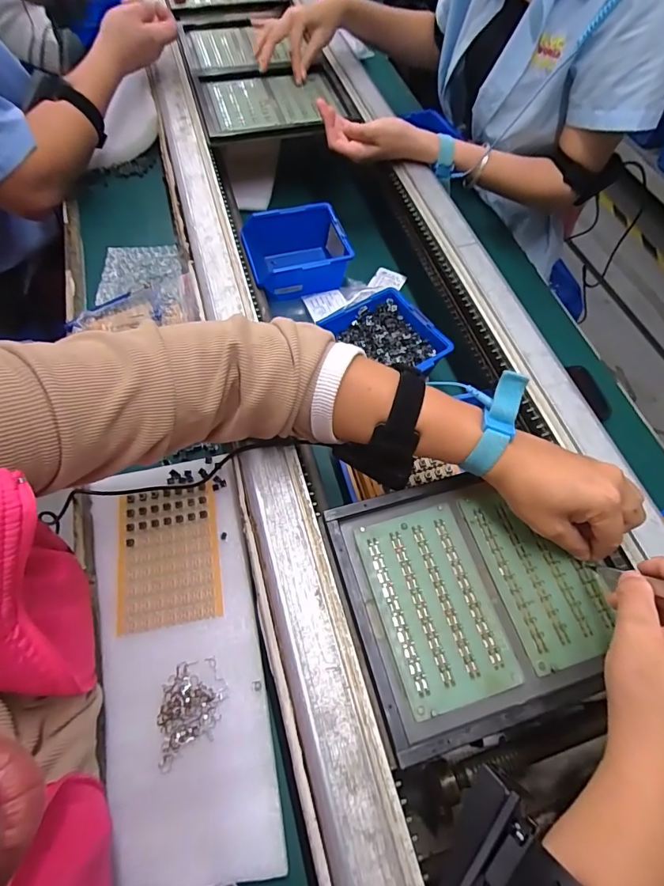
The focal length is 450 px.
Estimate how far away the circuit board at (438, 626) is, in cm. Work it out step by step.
Endpoints: (404, 514), (471, 703)
Real span ~ 15.3 cm
Span in pixels = sqrt((471 - 404)**2 + (703 - 514)**2) = 201 px
Distance from the camera = focal length * real span / span in pixels = 450 * 15.3 / 201 = 34.3 cm
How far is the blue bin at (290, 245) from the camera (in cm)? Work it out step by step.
Endpoints: (249, 264), (348, 240)
Real span ~ 14.1 cm
Span in pixels = sqrt((348 - 249)**2 + (264 - 240)**2) = 102 px
Distance from the camera = focal length * real span / span in pixels = 450 * 14.1 / 102 = 62.2 cm
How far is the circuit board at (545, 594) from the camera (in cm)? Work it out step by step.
Endpoints: (486, 490), (568, 668)
Real span ~ 15.6 cm
Span in pixels = sqrt((568 - 486)**2 + (668 - 490)**2) = 196 px
Distance from the camera = focal length * real span / span in pixels = 450 * 15.6 / 196 = 35.8 cm
